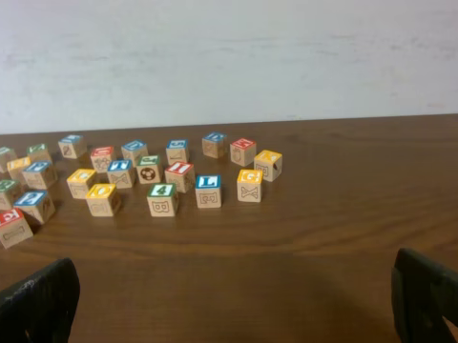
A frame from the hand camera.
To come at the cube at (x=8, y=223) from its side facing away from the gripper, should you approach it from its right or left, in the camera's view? left
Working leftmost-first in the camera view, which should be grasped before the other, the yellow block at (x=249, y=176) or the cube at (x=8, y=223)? the cube
